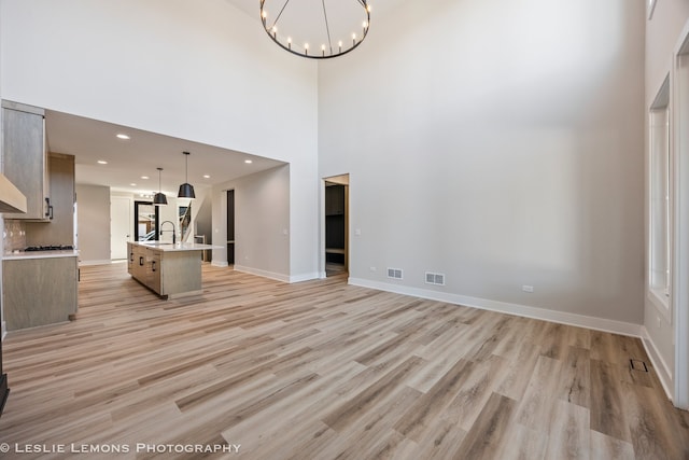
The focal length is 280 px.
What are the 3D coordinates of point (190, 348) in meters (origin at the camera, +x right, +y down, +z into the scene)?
(-1.57, 1.20, 2.81)

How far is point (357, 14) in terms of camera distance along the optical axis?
5301 mm

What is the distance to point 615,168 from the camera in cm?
322

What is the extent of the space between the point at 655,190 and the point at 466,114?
2419 millimetres

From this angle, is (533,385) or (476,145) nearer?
(533,385)

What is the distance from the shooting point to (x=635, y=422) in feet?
5.74

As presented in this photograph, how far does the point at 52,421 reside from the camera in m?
1.74

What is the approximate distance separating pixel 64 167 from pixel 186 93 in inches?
130

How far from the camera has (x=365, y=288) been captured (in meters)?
5.53

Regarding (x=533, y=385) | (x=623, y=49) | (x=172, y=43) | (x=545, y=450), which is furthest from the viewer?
(x=172, y=43)

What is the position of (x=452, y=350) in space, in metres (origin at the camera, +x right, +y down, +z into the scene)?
(1.08, 1.20, 2.76)

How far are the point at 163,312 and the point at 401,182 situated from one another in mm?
4337

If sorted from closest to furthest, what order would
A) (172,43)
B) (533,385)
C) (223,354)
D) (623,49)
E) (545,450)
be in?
(545,450) < (533,385) < (223,354) < (623,49) < (172,43)

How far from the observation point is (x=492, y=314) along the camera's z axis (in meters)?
3.91

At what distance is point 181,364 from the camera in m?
2.47

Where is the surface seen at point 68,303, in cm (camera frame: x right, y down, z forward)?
(-357, 95, 358)

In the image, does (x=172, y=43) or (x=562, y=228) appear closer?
(x=562, y=228)

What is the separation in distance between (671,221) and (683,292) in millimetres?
556

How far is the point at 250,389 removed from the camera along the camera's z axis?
2.09m

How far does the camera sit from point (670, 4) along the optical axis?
2.16m

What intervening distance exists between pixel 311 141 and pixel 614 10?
16.7ft

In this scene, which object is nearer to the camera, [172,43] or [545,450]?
[545,450]

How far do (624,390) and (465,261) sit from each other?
2.38 meters
